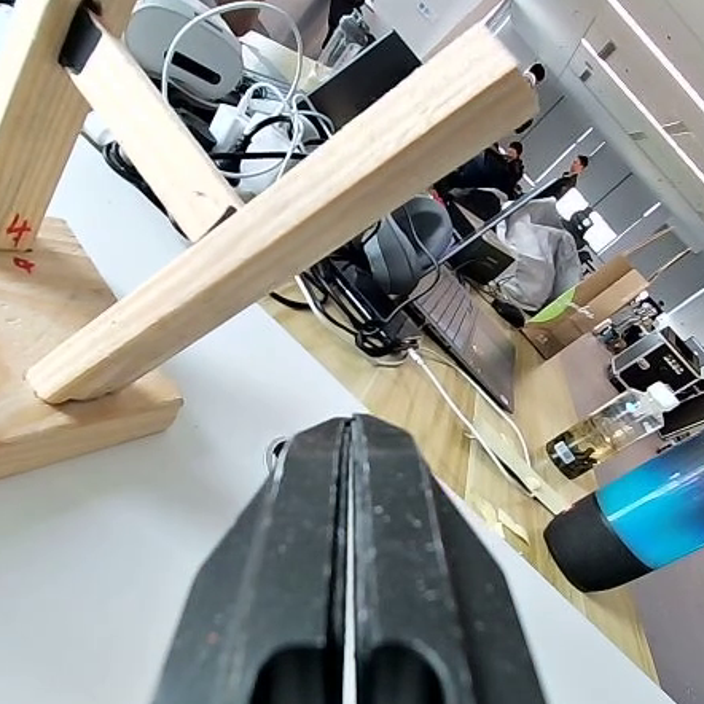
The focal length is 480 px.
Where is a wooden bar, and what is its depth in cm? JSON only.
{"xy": [467, 97], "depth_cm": 11.4}
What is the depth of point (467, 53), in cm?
11.5
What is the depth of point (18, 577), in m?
0.181
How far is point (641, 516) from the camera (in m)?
0.459
